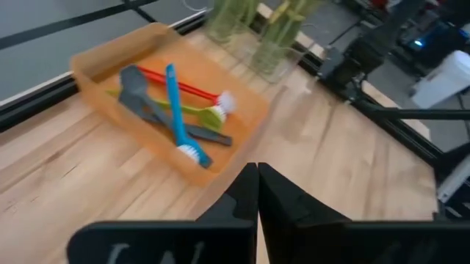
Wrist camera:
In a top-bottom mirrored copy of this photo, which side shows the orange tray near (152, 47), right or left?
Answer:
Left.
To centre the orange tray near (152, 47) in a zoomed-in view, which direction should the view window pan, right or left?
Answer:
Left.
